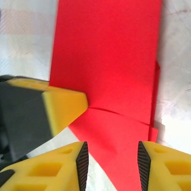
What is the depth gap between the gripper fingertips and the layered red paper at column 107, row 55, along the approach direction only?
74 millimetres
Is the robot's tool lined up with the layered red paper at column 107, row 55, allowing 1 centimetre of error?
no
